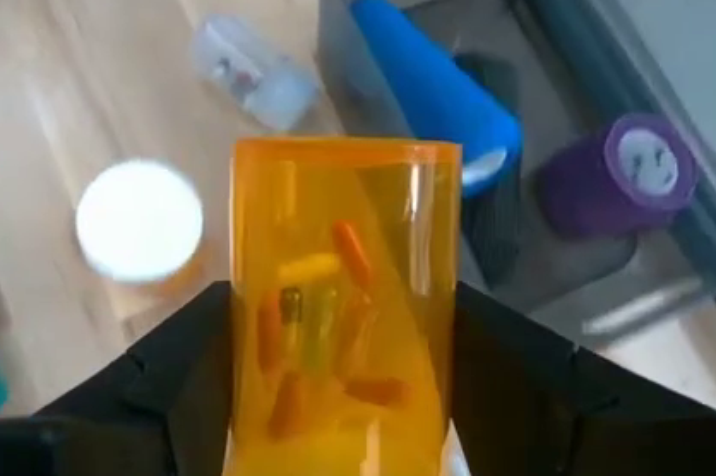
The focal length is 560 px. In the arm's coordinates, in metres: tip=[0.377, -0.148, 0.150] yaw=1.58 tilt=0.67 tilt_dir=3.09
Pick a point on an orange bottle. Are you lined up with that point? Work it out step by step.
Orange bottle: pixel (343, 300)
Going straight down, the gripper lands at: (342, 302)
Offset right in the picture ≈ -0.004 m
Offset up in the picture ≈ -0.003 m
Picture right, in the arm's axes = (cos(yaw), sin(yaw)) = (cos(1.58), sin(1.58)) = (-0.009, 1.000)
Picture up, in the arm's axes = (-sin(yaw), cos(yaw)) = (-1.000, -0.009)
Move = offset right * picture right + offset up * picture up = -0.004 * (-0.009, 1.000) + (-0.003) * (-1.000, -0.009) = (0.003, -0.004) m
New position = tip + move = (0.377, -0.148) + (0.003, -0.004) = (0.380, -0.152) m
Length of the move = sqrt(0.003^2 + (-0.004)^2) = 0.005 m
Lined up (within 0.02 m)? 0.005 < 0.02, so yes
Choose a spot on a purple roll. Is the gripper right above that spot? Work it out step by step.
Purple roll: pixel (620, 170)
Going straight down, the gripper lands at: (342, 302)
Offset right in the picture ≈ 0.136 m
Offset up in the picture ≈ 0.072 m
Picture right, in the arm's axes = (cos(yaw), sin(yaw)) = (cos(1.58), sin(1.58)) = (-0.009, 1.000)
Picture up, in the arm's axes = (-sin(yaw), cos(yaw)) = (-1.000, -0.009)
Move = offset right * picture right + offset up * picture up = 0.136 * (-0.009, 1.000) + 0.072 * (-1.000, -0.009) = (-0.073, 0.135) m
New position = tip + move = (0.377, -0.148) + (-0.073, 0.135) = (0.304, -0.013) m
Length of the move = sqrt((-0.073)^2 + 0.135^2) = 0.153 m
Lined up (within 0.02 m)? 0.153 >= 0.02, so no
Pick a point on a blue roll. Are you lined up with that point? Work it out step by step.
Blue roll: pixel (434, 91)
Going straight down, the gripper lands at: (342, 302)
Offset right in the picture ≈ 0.052 m
Offset up in the picture ≈ 0.099 m
Picture right, in the arm's axes = (cos(yaw), sin(yaw)) = (cos(1.58), sin(1.58)) = (-0.009, 1.000)
Picture up, in the arm's axes = (-sin(yaw), cos(yaw)) = (-1.000, -0.009)
Move = offset right * picture right + offset up * picture up = 0.052 * (-0.009, 1.000) + 0.099 * (-1.000, -0.009) = (-0.099, 0.051) m
New position = tip + move = (0.377, -0.148) + (-0.099, 0.051) = (0.278, -0.097) m
Length of the move = sqrt((-0.099)^2 + 0.051^2) = 0.111 m
Lined up (within 0.02 m)? 0.111 >= 0.02, so no
